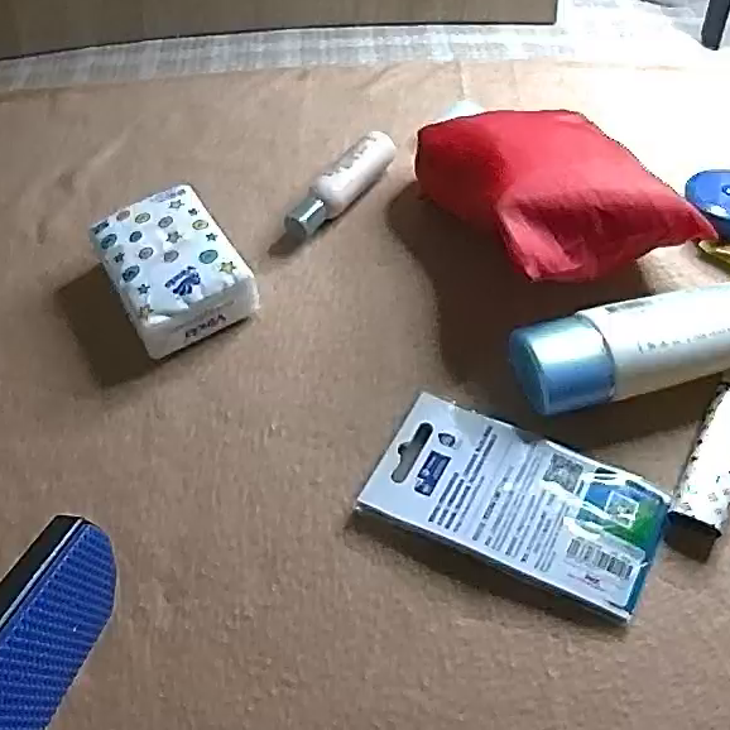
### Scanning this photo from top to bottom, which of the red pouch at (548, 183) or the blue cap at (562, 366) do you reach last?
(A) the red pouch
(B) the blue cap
(B)

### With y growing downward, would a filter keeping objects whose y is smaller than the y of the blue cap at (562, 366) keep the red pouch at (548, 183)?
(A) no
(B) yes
(B)

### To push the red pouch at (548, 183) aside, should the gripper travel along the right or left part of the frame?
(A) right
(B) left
(A)

